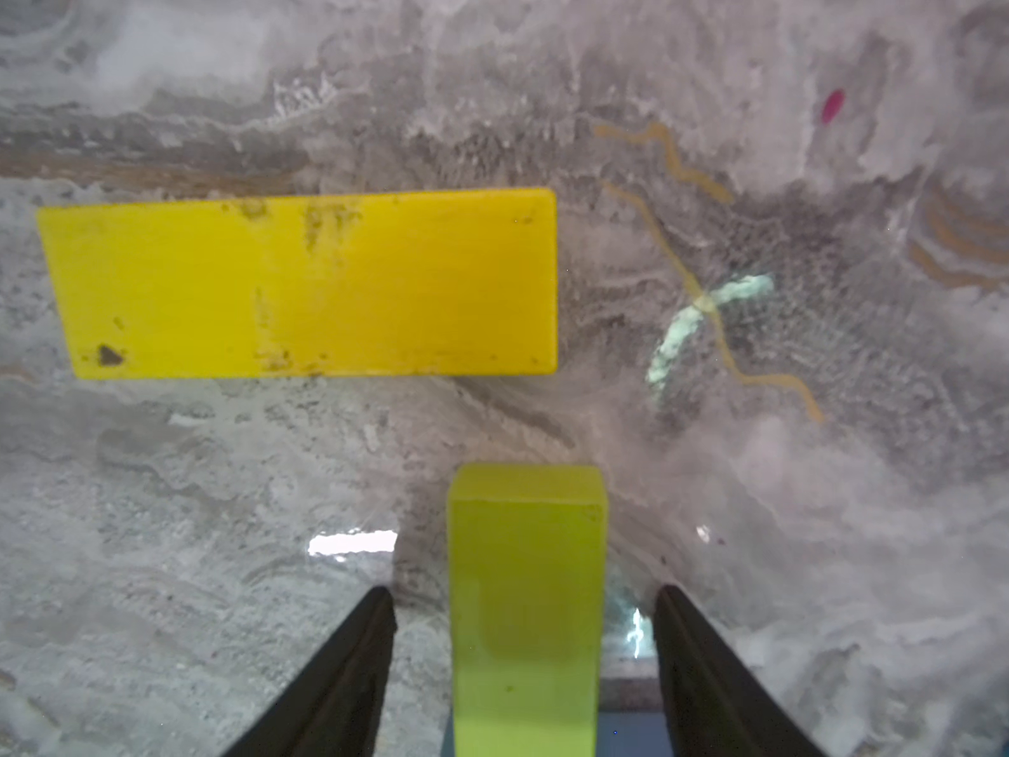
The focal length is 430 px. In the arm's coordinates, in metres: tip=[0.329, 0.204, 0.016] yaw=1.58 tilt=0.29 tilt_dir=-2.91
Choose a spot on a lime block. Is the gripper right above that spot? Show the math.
Lime block: at (526, 536)
Where the gripper would land: (522, 612)
Error right in the picture: about 0.001 m
Error up in the picture: about 0.024 m
Picture right, in the arm's axes = (cos(yaw), sin(yaw)) = (cos(1.58), sin(1.58)) = (-0.009, 1.000)
Picture up, in the arm's axes = (-sin(yaw), cos(yaw)) = (-1.000, -0.009)
Move = error right * picture right + error up * picture up = 0.001 * (-0.009, 1.000) + 0.024 * (-1.000, -0.009) = (-0.024, 0.001) m
New position = tip + move = (0.329, 0.204) + (-0.024, 0.001) = (0.305, 0.205) m
Distance to move = sqrt((-0.024)^2 + 0.001^2) = 0.024 m
Lined up (within 0.02 m)? 0.024 >= 0.02, so no
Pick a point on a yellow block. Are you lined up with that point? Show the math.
Yellow block: at (304, 282)
Where the gripper would land: (522, 612)
Error right in the picture: about -0.036 m
Error up in the picture: about 0.067 m
Picture right, in the arm's axes = (cos(yaw), sin(yaw)) = (cos(1.58), sin(1.58)) = (-0.009, 1.000)
Picture up, in the arm's axes = (-sin(yaw), cos(yaw)) = (-1.000, -0.009)
Move = error right * picture right + error up * picture up = -0.036 * (-0.009, 1.000) + 0.067 * (-1.000, -0.009) = (-0.067, -0.037) m
New position = tip + move = (0.329, 0.204) + (-0.067, -0.037) = (0.262, 0.167) m
Distance to move = sqrt((-0.067)^2 + (-0.037)^2) = 0.077 m
Lined up (within 0.02 m)? 0.077 >= 0.02, so no
